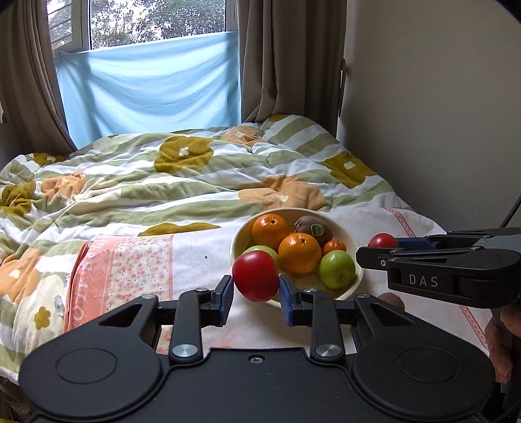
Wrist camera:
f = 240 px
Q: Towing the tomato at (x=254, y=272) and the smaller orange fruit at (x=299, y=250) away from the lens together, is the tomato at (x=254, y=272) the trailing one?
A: yes
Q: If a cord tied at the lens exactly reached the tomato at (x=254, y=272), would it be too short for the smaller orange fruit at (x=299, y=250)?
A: yes
